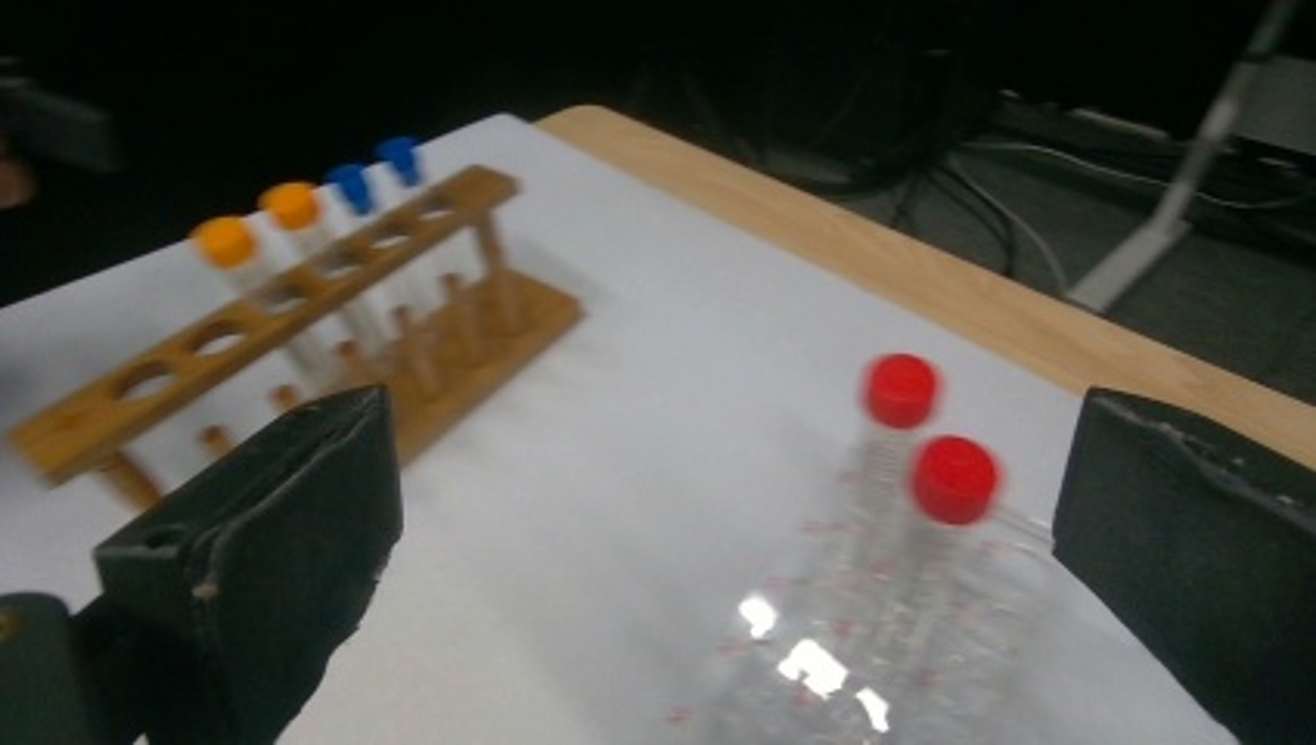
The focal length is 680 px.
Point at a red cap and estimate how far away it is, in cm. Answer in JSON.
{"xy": [951, 460], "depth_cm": 16.5}
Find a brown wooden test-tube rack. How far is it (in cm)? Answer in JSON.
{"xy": [454, 352], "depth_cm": 37.1}
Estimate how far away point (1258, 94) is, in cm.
124.1
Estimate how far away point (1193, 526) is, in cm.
6.6
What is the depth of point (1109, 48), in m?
1.73
